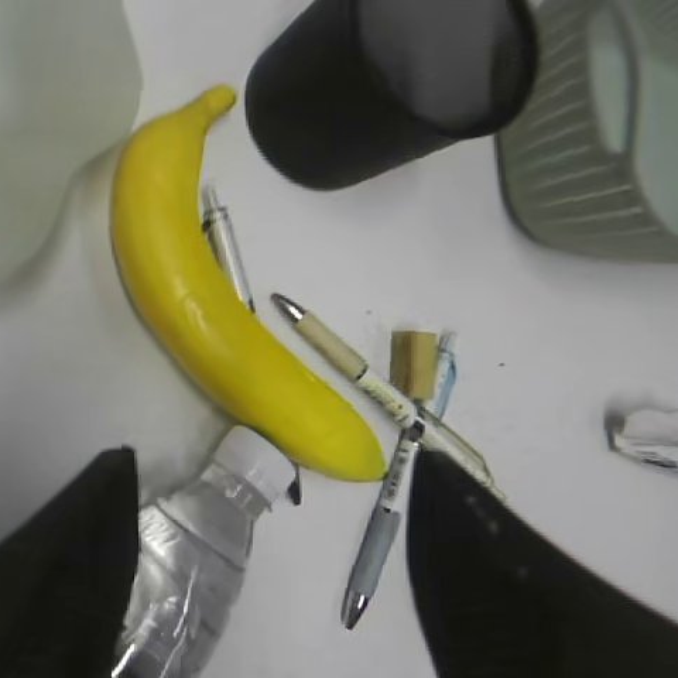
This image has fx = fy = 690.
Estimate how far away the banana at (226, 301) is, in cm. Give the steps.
Actual size ≈ 14.0 cm
Opposite edges: (152, 122), (290, 457)
Size in pixels = √((290 - 152)² + (457 - 122)²) = 362 px
Depth = focal length · actual size / size in pixels = 690 · 14.0 / 362 = 26.7 cm
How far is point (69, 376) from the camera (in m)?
0.272
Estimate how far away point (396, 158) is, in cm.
27.8
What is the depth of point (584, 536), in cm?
37.5
